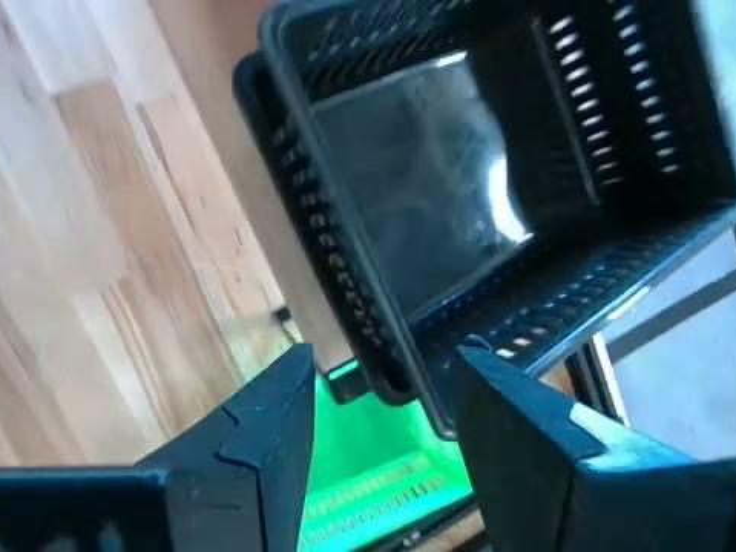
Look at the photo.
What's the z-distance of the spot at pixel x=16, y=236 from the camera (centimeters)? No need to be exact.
29
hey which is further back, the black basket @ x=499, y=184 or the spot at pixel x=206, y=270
spot at pixel x=206, y=270
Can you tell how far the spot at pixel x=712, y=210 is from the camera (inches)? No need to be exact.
8
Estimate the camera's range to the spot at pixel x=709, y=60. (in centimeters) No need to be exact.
18
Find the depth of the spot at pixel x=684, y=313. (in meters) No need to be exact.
1.60
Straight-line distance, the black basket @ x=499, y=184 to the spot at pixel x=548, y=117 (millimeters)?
37
